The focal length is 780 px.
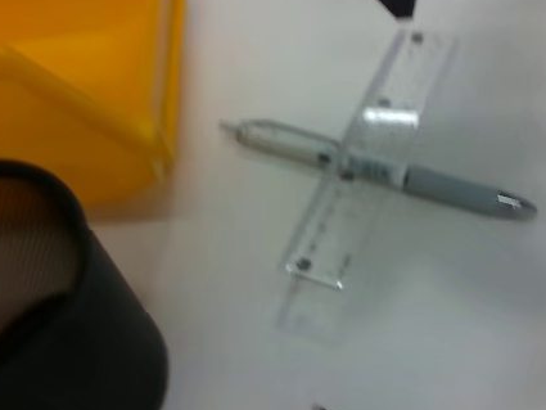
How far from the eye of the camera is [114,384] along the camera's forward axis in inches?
10.86

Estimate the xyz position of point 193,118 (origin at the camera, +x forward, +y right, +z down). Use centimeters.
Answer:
(39.4, -4.0, -4.4)

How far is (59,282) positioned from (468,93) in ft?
0.684

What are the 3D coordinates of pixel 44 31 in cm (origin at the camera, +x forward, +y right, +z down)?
(42.3, -12.3, -9.4)

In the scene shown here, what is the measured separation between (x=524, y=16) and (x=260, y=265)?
189 millimetres

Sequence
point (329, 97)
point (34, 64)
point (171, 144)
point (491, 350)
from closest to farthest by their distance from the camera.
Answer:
point (34, 64) → point (491, 350) → point (171, 144) → point (329, 97)

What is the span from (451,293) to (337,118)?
4.20 inches

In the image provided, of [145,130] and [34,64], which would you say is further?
[145,130]

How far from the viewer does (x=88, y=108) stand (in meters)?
0.294

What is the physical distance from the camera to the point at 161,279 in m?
0.346

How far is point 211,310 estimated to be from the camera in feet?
1.096

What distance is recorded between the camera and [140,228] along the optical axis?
0.362m

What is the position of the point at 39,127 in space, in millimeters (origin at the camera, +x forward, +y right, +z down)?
(307, -92, -30)

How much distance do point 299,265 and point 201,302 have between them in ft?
0.166

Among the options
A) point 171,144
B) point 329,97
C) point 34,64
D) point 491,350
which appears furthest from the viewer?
point 329,97

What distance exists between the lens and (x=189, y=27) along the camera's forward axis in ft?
1.414

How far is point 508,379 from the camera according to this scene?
30.1cm

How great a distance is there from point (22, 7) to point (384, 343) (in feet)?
0.837

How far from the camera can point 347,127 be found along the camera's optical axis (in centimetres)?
36.2

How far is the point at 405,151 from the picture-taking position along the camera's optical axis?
0.359m

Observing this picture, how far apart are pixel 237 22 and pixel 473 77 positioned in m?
0.130

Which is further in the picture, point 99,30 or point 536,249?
point 99,30
